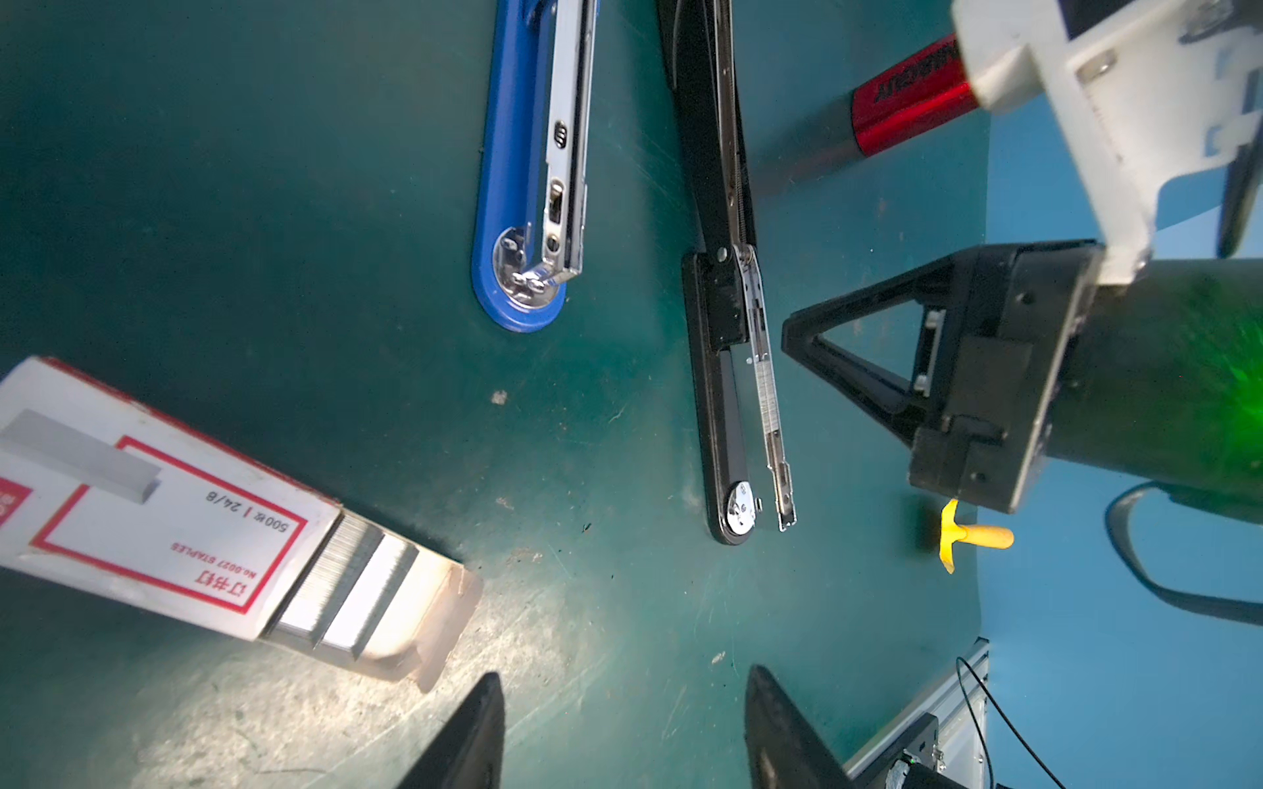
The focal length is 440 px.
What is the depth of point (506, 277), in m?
0.164
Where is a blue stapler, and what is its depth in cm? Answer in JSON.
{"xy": [527, 171], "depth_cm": 16.4}
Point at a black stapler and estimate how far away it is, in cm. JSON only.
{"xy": [727, 382], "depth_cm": 24.1}
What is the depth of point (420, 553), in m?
0.149
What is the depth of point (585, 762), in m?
0.200
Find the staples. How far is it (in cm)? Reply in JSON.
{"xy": [156, 505], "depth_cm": 10.8}
